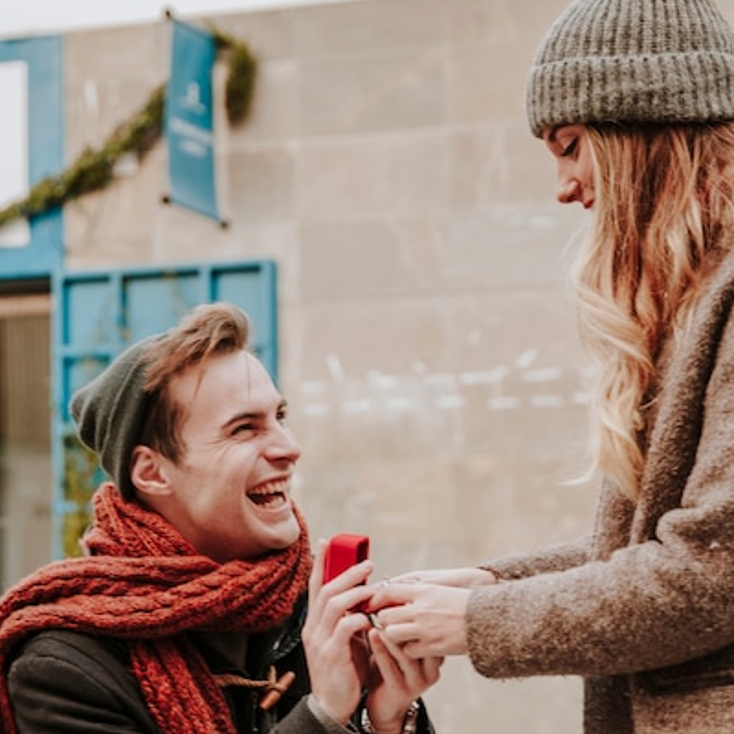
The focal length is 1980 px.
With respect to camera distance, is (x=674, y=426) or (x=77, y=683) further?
(x=77, y=683)

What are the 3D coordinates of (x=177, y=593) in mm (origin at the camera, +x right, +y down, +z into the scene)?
(-253, 302, 2635)

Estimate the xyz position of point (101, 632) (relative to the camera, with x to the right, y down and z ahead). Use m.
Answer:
(-0.35, 0.35, 2.60)

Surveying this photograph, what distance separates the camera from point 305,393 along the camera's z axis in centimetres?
816

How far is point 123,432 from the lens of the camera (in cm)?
283

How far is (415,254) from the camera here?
26.4ft

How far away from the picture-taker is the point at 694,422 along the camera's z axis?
2.15 m

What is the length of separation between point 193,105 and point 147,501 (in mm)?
5434

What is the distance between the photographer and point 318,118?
823cm

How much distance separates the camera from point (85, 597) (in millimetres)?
2642

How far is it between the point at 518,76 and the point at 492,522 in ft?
5.89

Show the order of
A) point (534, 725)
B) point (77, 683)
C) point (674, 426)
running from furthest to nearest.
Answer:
1. point (534, 725)
2. point (77, 683)
3. point (674, 426)

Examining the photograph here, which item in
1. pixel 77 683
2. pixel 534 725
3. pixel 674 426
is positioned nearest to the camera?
pixel 674 426

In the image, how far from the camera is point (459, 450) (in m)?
7.92

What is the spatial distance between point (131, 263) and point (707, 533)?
258 inches

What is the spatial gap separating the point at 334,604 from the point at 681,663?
0.48 m

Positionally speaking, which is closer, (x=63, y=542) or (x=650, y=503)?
(x=650, y=503)

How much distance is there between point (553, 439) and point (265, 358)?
4.11 ft

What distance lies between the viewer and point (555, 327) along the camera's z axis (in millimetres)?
7815

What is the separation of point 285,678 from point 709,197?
97 cm

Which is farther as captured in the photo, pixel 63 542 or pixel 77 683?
pixel 63 542

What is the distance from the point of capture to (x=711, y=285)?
2.16 meters

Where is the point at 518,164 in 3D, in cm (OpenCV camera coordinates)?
(61, -81, 793)
